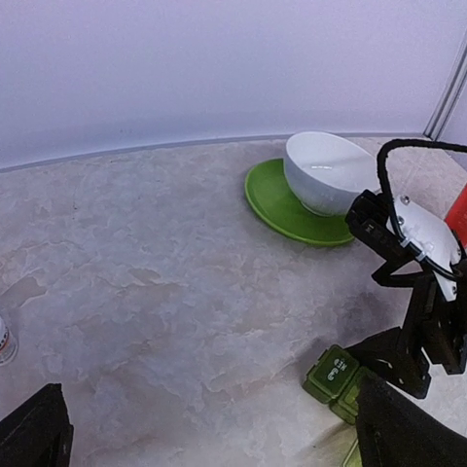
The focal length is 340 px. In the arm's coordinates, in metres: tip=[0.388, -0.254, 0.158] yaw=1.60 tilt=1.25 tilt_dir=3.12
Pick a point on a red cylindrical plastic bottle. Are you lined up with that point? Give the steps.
Red cylindrical plastic bottle: at (465, 218)
Where the gripper would land if lowered vertically: (181, 463)
Gap right in the picture ≈ 0.342 m
Gap up in the picture ≈ 0.230 m
Picture right, in the arm's axes = (cos(yaw), sin(yaw)) = (cos(1.60), sin(1.60)) = (-0.029, 1.000)
Picture up, in the arm's axes = (-sin(yaw), cos(yaw)) = (-1.000, -0.029)
Move = gap right × picture right + gap up × picture up = 0.342 × (-0.029, 1.000) + 0.230 × (-1.000, -0.029) = (-0.240, 0.335) m
Goal = tip + move = (0.388, -0.254) + (-0.240, 0.335) = (0.148, 0.081) m
Length of the move = √((-0.240)² + 0.335²) = 0.412 m
Lined up (within 0.02 m)? 0.412 ≥ 0.02, so no
